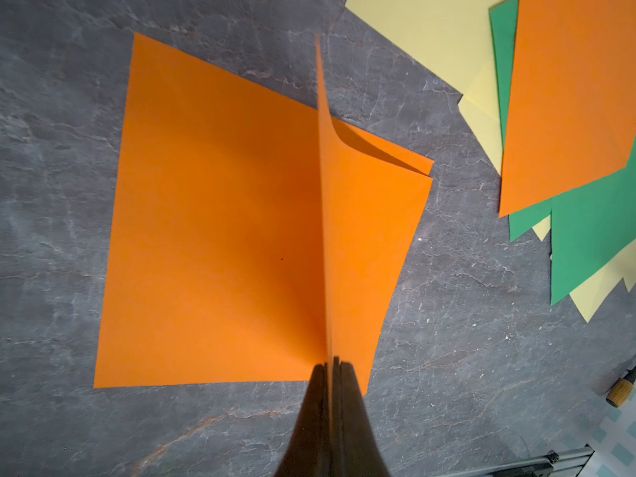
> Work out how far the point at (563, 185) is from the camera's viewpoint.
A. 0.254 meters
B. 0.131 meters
A.
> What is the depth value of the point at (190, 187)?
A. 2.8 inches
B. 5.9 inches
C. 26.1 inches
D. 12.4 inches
B.
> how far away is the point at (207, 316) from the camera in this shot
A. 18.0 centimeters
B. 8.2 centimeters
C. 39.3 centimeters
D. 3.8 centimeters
A.
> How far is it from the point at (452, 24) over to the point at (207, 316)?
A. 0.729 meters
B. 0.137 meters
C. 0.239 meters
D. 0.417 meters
C.
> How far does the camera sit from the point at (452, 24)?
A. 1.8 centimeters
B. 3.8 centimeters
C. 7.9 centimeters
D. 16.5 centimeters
D.
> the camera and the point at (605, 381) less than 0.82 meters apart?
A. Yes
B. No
A.
